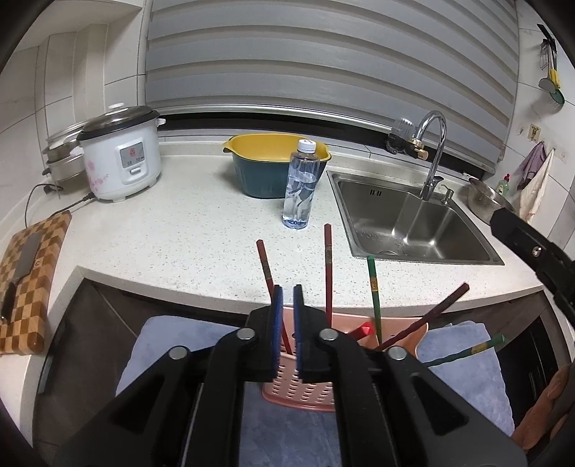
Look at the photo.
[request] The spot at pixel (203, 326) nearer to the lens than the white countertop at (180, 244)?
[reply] yes
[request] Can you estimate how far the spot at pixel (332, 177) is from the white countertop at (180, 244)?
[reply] about 519 mm
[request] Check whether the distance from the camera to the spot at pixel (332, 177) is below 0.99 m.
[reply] yes
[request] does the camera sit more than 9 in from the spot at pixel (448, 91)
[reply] yes
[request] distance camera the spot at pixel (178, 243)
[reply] about 391 mm
